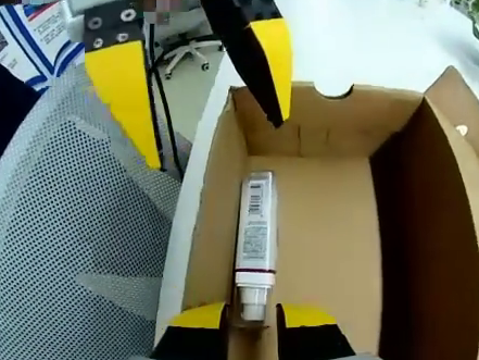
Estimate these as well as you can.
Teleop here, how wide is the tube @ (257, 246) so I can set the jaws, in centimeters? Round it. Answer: 3 centimetres
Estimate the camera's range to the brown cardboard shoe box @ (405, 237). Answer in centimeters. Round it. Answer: 16 centimetres
